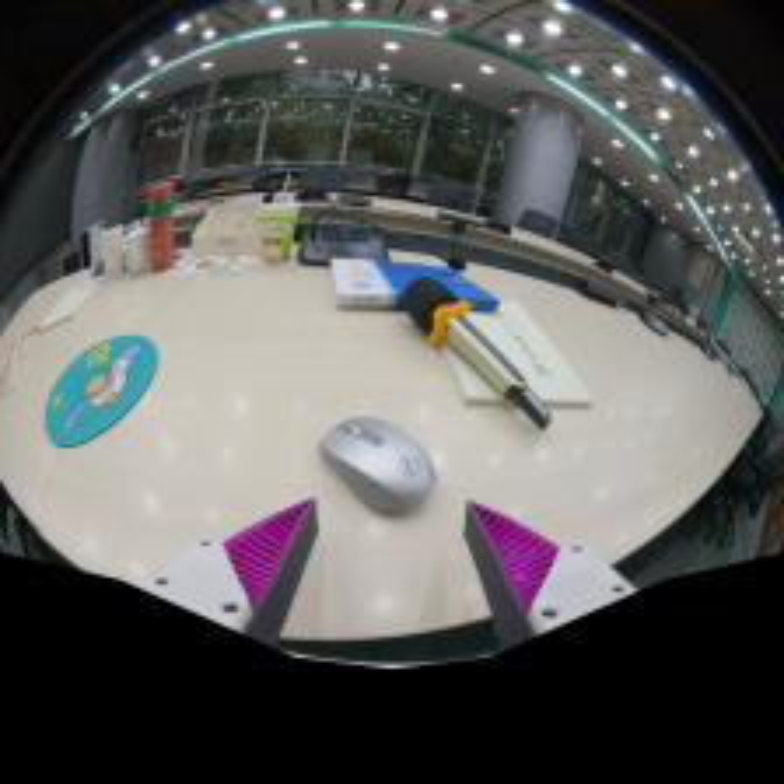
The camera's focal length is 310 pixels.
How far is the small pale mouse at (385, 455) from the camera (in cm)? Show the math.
Physical size ≈ 6.0 cm
Endpoints: (352, 489), (407, 434)
Size in pixels = √((407 − 352)² + (489 − 434)²) = 78 px
Distance = focal length × physical size ÷ size in pixels = 310 × 6.0 ÷ 78 = 23.8 cm
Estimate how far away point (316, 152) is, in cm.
366.5
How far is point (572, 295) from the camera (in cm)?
88.5
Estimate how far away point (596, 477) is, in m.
0.28
